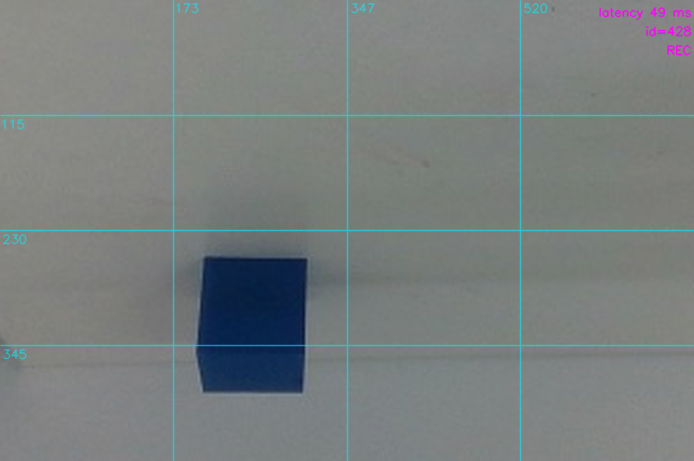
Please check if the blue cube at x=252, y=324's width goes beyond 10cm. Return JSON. {"value": false}
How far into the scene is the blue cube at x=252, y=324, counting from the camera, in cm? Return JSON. {"value_cm": 49.6}
